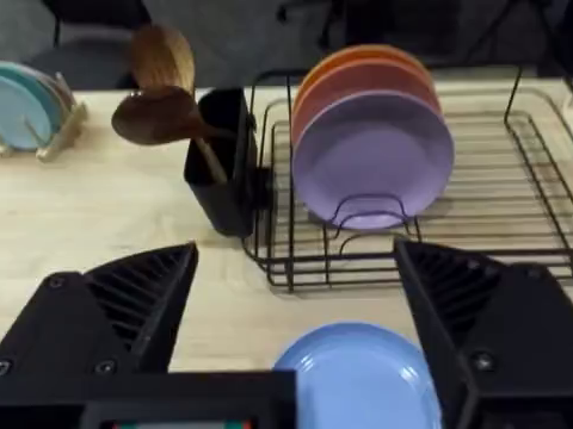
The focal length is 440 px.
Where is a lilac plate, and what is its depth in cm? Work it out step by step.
Position in the image: (373, 155)
Edge pixels: (294, 160), (453, 160)
Size in pixels = 453 - 294 = 159 px
Physical size ~ 17.4 cm
Distance = focal length * physical size / size in pixels = 440 * 17.4 / 159 = 48.2 cm
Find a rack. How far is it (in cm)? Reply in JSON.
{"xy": [571, 196], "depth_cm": 53.5}
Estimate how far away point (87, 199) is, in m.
0.59
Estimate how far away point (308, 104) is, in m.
0.49
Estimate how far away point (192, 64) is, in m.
0.45
